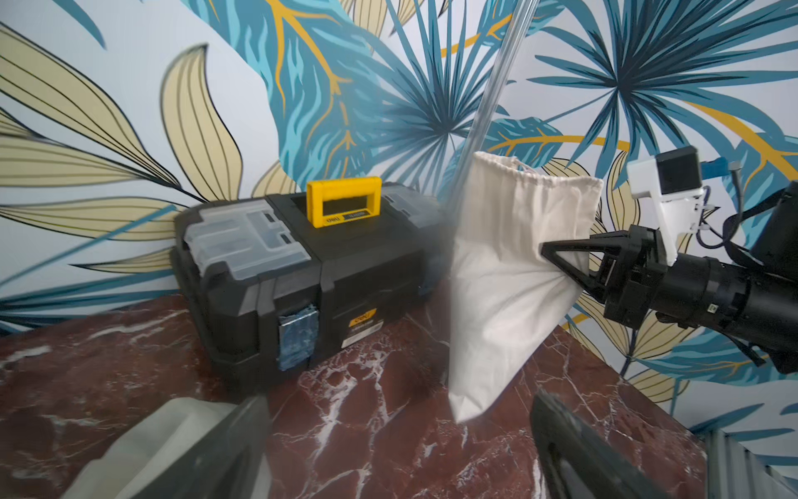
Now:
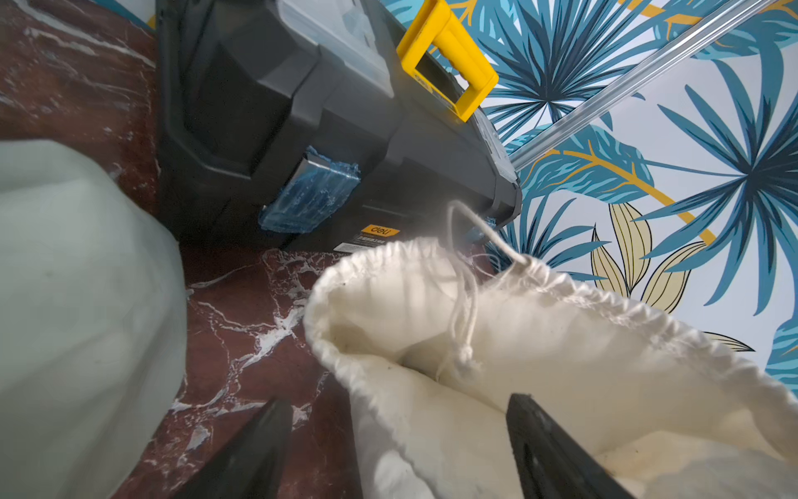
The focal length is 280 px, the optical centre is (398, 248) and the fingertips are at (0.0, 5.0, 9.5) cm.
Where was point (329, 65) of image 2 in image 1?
[266, 278]
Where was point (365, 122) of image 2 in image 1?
[299, 286]
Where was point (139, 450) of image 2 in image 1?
out of view
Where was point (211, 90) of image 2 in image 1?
[221, 330]
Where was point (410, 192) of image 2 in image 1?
[357, 289]
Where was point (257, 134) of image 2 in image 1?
[251, 333]
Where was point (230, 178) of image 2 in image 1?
[249, 360]
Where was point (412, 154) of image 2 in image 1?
[338, 276]
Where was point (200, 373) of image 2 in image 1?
[289, 477]
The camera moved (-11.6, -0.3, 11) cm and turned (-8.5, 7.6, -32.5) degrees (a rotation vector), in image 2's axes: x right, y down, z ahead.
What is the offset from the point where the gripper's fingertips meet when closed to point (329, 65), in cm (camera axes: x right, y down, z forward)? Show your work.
Same point in image 1: (266, 278)
Lens distortion: small
Corrected for the turn = (266, 278) rotated by (8.5, -7.6, 32.5) degrees = (234, 146)
Shift in x = 234 − 329 = -95 px
Pixels from centre = 234 − 398 = -164 px
Depth = (focal length × move right − pixels from centre × move ahead) / shift = (280 × (-11.6) − (-164) × 11) / (-95) = (-3248 − (-1804)) / (-95) = -1444 / (-95) = 15.2 cm
Right of the camera ≈ -3.8 cm
Down from the camera ≈ -9.3 cm
From the fingertips = (right, down, depth) − fingertips = (-3.8, -9.3, 15.2) − (0.0, 5.0, 9.5) = (-3.8, -14.3, 5.7) cm
Between the fingers? no
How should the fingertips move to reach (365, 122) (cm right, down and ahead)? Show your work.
Same point in image 1: (299, 286)
Lens distortion: small
Corrected for the turn = (299, 286) rotated by (8.5, -7.6, 32.5) degrees = (262, 174)
Shift in x = 262 − 365 = -103 px
Pixels from centre = 262 − 398 = -136 px
Depth = (focal length × move right − pixels from centre × move ahead) / shift = (280 × (-11.6) − (-136) × 11) / (-103) = (-3248 − (-1496)) / (-103) = -1752 / (-103) = 17.0 cm
Right of the camera ≈ -2.0 cm
Down from the camera ≈ -7.2 cm
From the fingertips = (right, down, depth) − fingertips = (-2.0, -7.2, 17.0) − (0.0, 5.0, 9.5) = (-2.0, -12.2, 7.5) cm
Between the fingers? no
